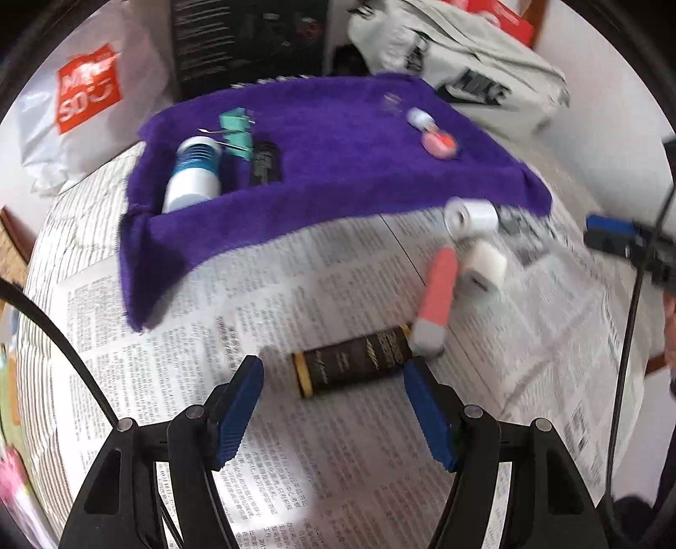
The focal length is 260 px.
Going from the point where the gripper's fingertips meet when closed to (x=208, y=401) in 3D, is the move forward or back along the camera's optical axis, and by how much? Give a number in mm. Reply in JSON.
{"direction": "back", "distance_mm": 53}

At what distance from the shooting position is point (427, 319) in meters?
0.121

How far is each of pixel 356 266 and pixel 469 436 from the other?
11.5cm

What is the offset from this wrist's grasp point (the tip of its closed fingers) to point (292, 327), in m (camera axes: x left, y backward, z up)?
(0.022, -0.005, 0.016)

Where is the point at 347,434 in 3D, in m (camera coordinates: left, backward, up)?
(-0.007, -0.110, -0.067)

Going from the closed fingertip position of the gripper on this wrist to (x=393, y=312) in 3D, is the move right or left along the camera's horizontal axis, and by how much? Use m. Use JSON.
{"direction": "right", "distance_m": 0.034}

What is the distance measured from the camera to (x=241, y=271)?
147mm

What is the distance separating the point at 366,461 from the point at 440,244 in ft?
0.477

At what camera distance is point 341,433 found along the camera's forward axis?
0.362 feet

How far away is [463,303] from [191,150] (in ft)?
0.696

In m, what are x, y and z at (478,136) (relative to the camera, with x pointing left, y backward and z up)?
(-0.159, -0.214, 0.173)

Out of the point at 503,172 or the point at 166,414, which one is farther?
the point at 503,172

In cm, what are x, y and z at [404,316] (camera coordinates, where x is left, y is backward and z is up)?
(-4.0, -14.3, -1.3)

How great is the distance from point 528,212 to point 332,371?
10.04 inches

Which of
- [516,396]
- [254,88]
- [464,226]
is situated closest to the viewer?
[516,396]

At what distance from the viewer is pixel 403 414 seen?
116 mm

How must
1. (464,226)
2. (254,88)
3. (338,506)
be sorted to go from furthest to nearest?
1. (254,88)
2. (464,226)
3. (338,506)

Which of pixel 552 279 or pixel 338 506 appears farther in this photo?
pixel 552 279

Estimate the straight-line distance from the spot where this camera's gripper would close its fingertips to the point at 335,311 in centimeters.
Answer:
2.7

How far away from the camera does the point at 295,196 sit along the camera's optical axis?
13.6 cm

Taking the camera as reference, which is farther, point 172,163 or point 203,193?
point 172,163

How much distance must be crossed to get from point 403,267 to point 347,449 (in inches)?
4.33

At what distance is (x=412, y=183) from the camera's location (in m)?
0.155

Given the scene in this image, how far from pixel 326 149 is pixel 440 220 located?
0.378 ft

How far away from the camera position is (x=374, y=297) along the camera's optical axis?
14.7 centimetres

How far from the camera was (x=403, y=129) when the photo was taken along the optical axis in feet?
0.784

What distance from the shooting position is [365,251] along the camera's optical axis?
0.530ft
